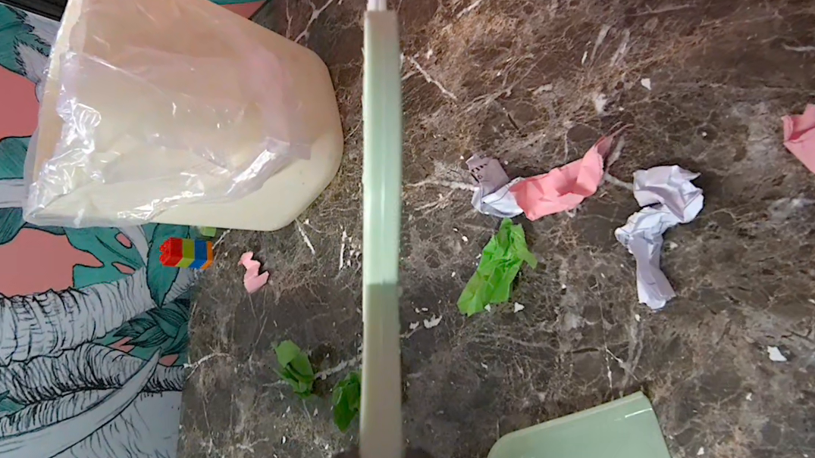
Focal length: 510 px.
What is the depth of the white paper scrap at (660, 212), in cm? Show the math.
Actual size ≈ 6.9 cm
Edges: (637, 288), (675, 165)
Size in the image = √((675 - 637)² + (288 - 165)²) = 129 px
Depth = focal length × actual size / size in the image = 510 × 6.9 / 129 = 27.3 cm
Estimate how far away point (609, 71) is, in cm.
34.3
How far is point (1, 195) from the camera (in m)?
0.76
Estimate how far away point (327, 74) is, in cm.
60.2
